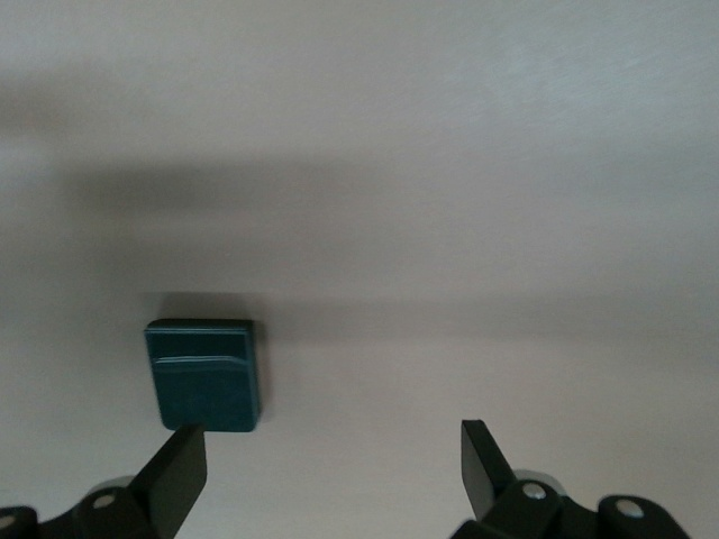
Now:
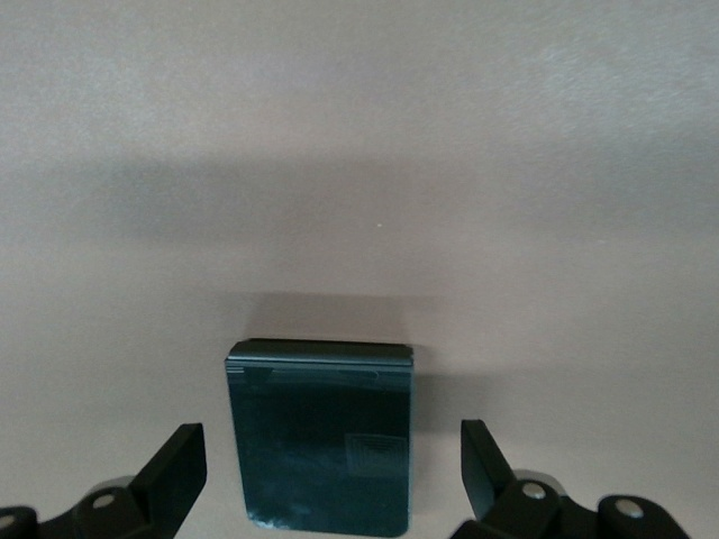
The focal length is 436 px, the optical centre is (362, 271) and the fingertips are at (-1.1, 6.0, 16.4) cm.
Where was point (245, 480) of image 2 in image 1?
[160, 401]
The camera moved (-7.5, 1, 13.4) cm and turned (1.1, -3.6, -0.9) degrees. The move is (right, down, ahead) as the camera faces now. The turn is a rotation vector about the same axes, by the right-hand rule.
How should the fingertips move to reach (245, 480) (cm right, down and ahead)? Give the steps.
In image 1: (160, 401)
Lens distortion: small
Without the rotation = (160, 401) rotated by (-1.1, 3.6, 0.9) degrees = (189, 404)
Shift in y = 404 − 480 = -76 px
Pixels from centre = 404 − 271 = 133 px
Depth = (focal length × move down − pixels from centre × move ahead) / shift = (436 × 1 − 133 × 13.4) / (-76) = (436 − 1782.2) / (-76) = -1346.2 / (-76) = 17.7 cm
Right of the camera = (x − centre x) × depth / focal length = (245 − 362) × 17.7 / 436 = -4.7 cm
Down from the camera = (y − centre y) × depth / focal length = (480 − 271) × 17.7 / 436 = 8.5 cm
Offset = (right, down, depth) − fingertips = (-4.7, 8.5, 17.7) − (-1.1, 6.0, 16.4) = (-3.6, 2.5, 1.3) cm
Is that point where the fingertips would close? no
